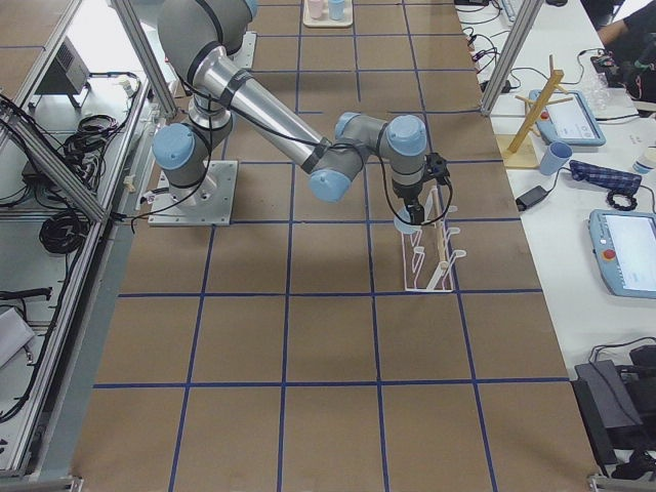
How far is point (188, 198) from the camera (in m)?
1.16
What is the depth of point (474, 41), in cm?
170.3
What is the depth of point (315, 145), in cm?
73.1
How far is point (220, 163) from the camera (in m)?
1.28
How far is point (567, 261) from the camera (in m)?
1.19
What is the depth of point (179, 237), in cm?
115.2
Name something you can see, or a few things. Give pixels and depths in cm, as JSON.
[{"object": "black power adapter", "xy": [530, 198], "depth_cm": 128.3}, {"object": "aluminium frame post", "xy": [518, 36], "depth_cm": 114.2}, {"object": "blue plaid pencil case", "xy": [586, 173], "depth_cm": 131.4}, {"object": "wooden mug tree stand", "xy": [521, 150], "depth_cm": 140.1}]
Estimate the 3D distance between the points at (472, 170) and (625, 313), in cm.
61.2
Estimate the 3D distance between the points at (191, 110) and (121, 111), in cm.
165.0
